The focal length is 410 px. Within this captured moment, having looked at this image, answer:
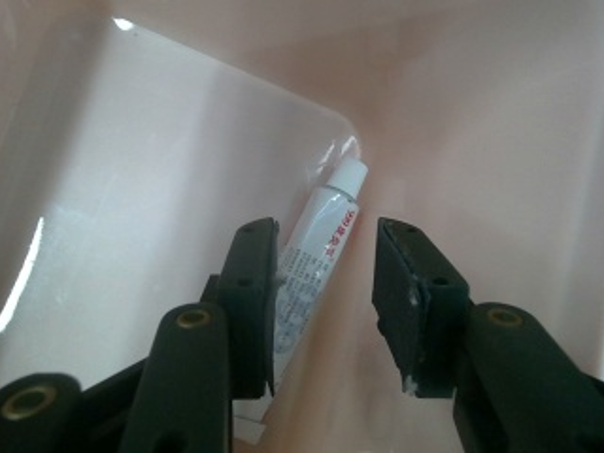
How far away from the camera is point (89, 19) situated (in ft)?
0.527

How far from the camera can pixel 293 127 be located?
0.190 meters

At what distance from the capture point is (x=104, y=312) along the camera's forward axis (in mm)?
162

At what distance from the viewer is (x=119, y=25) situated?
0.165 meters

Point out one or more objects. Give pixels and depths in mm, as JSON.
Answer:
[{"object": "white tube", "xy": [316, 248], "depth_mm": 174}]

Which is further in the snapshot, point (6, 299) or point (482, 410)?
point (6, 299)

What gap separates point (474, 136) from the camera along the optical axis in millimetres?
131

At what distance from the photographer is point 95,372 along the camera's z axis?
0.160 metres

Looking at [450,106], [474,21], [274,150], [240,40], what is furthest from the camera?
[274,150]

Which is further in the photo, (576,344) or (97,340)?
(97,340)

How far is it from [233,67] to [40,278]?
11.8 centimetres

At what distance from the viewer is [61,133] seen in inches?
6.17

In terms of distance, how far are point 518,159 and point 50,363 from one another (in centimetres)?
17.7

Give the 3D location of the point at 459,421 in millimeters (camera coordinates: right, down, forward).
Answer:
(27, 34, 71)

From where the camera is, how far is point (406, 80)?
0.491 ft

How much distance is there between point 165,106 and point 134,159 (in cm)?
2.6

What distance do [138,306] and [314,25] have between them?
128 millimetres

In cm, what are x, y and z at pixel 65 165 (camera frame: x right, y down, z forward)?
(-9.3, -2.4, 15.7)
